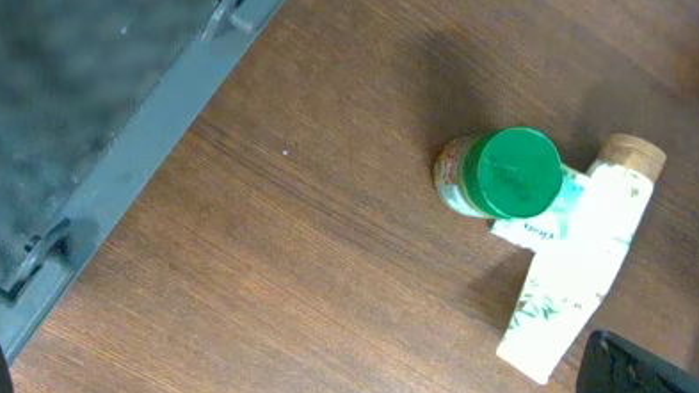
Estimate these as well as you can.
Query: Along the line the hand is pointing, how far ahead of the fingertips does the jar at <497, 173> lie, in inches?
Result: 11.4 in forward.
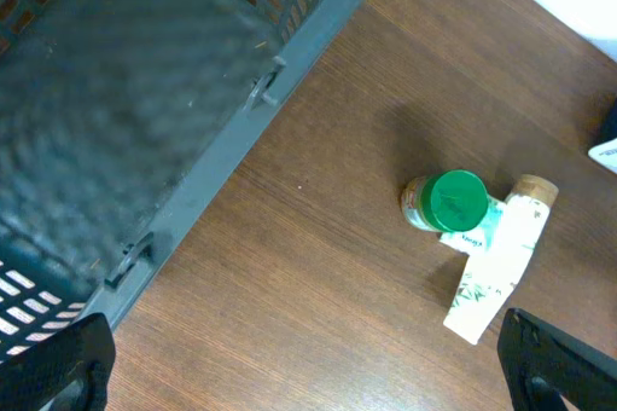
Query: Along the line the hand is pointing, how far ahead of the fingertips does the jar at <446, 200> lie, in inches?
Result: 11.5 in forward.
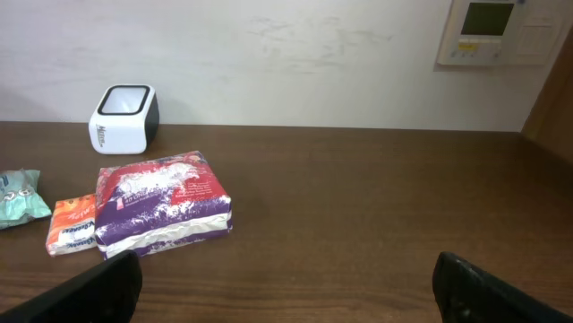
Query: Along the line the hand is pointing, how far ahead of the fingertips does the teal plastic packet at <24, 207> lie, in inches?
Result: 7.2 in forward.
